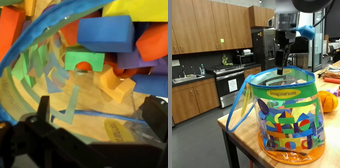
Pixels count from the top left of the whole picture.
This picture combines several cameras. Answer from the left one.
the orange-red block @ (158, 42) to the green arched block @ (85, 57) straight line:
136 millimeters.
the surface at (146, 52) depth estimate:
271 millimeters.
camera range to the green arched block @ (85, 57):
346 millimeters.
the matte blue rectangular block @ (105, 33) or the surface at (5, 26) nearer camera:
The matte blue rectangular block @ (105, 33).
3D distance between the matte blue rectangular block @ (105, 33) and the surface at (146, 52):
69 millimeters.
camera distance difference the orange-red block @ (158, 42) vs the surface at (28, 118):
148 millimeters.
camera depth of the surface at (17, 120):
193 millimeters.
